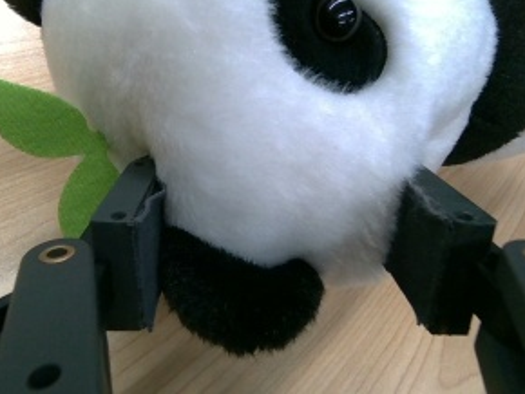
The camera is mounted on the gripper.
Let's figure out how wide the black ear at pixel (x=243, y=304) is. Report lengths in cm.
about 2.0 cm
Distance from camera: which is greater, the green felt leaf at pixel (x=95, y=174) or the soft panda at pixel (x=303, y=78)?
the green felt leaf
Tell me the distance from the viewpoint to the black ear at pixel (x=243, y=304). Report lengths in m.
about 0.094 m
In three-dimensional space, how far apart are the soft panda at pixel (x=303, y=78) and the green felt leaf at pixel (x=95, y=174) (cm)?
about 6.2 cm
